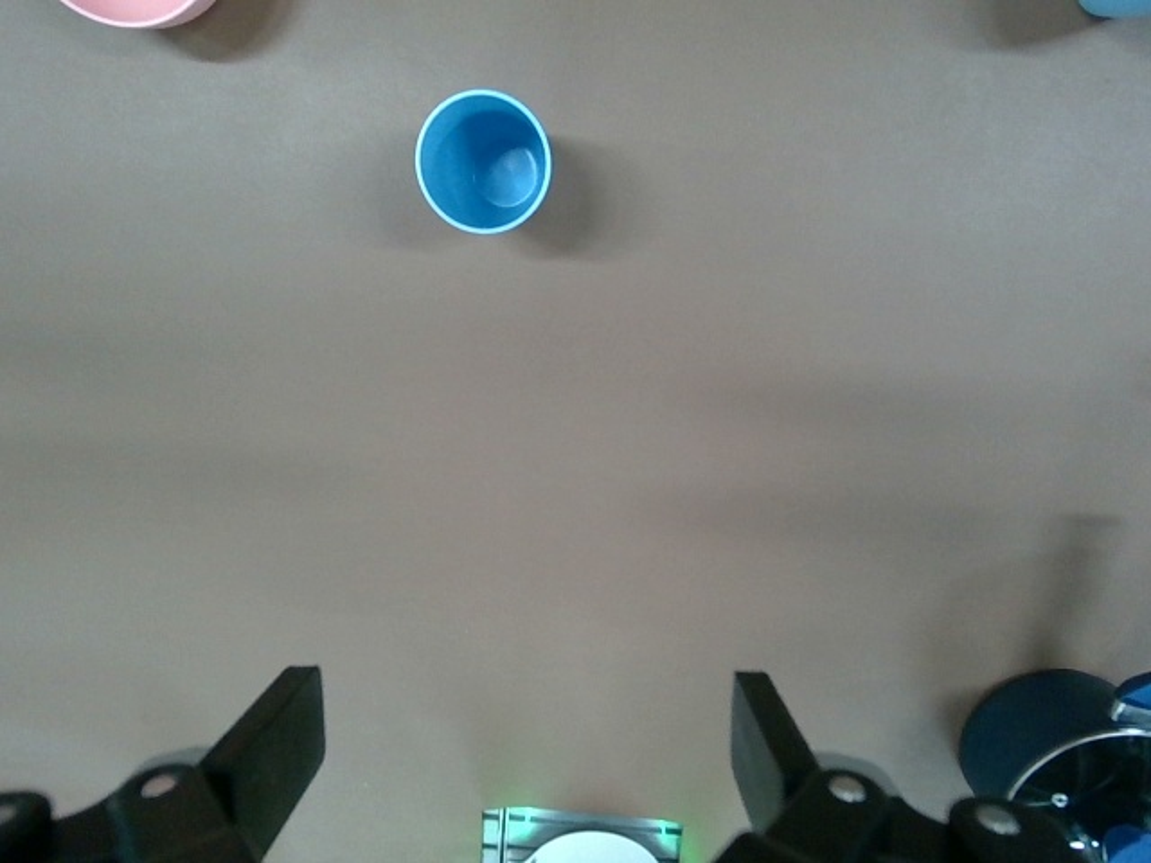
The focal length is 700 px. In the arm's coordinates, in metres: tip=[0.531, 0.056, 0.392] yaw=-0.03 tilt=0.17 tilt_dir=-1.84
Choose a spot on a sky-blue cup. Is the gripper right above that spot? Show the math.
Sky-blue cup: pixel (482, 162)
Going straight down, the gripper lands at: (580, 371)
Offset right in the image ≈ -0.068 m
Offset up in the image ≈ 0.152 m
Image right, in the arm's axes = (cos(yaw), sin(yaw)) = (cos(-0.03), sin(-0.03)) = (1.000, -0.030)
Image up, in the arm's axes = (-sin(yaw), cos(yaw)) = (0.030, 1.000)
Move = offset right * image right + offset up * image up = -0.068 * (1.000, -0.030) + 0.152 * (0.030, 1.000) = (-0.063, 0.154) m
Goal = tip + move = (0.531, 0.056) + (-0.063, 0.154) = (0.468, 0.210) m
Distance to move = sqrt((-0.063)^2 + 0.154^2) = 0.166 m
Lined up (within 0.02 m)? 0.166 >= 0.02, so no
